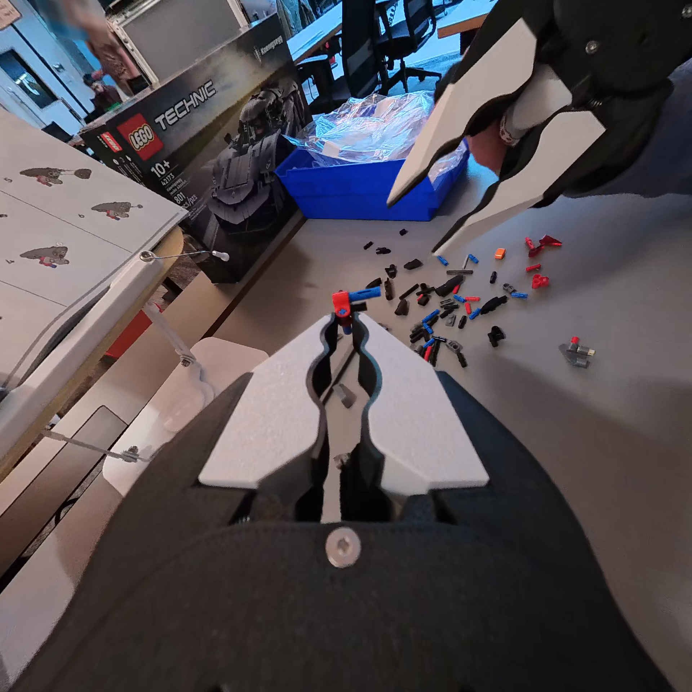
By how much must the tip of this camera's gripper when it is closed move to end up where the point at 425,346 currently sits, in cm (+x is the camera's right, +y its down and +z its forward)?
(8.8, 1.6, 17.3)

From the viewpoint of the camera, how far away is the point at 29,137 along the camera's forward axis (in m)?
0.296

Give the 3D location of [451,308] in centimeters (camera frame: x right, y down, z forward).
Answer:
(12.5, -4.5, 34.4)

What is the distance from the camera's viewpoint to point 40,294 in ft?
0.768

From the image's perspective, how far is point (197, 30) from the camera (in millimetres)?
608

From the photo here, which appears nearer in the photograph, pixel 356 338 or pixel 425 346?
pixel 356 338

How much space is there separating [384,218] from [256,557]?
52.1cm

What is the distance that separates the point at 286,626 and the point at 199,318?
0.545 meters

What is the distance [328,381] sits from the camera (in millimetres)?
109

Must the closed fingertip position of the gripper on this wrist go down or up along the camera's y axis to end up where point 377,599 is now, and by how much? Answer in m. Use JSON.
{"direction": "down", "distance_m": 0.053}

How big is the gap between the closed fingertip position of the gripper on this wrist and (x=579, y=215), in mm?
391

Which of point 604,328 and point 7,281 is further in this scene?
point 604,328

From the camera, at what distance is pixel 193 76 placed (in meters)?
0.406

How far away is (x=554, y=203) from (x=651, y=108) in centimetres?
28.1

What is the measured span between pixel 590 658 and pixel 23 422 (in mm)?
317

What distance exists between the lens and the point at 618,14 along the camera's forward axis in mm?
138

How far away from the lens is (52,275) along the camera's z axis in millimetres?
246

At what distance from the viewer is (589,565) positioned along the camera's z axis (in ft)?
0.165

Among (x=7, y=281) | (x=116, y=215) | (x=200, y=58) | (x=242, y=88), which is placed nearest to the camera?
(x=7, y=281)

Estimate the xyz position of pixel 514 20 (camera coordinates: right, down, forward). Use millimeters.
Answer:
(84, -163, 145)

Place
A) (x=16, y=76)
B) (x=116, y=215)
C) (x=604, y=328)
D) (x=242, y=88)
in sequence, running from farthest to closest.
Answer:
(x=16, y=76) > (x=242, y=88) > (x=116, y=215) > (x=604, y=328)

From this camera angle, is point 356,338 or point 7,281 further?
point 7,281

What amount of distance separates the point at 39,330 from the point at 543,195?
35.9cm

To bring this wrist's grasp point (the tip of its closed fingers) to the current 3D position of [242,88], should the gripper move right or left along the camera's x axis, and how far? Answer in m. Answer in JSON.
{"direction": "left", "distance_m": 0.167}

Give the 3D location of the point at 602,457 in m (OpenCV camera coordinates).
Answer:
(0.197, 0.086, 0.224)

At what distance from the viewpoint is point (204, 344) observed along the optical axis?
462 millimetres

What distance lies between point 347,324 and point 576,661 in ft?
0.403
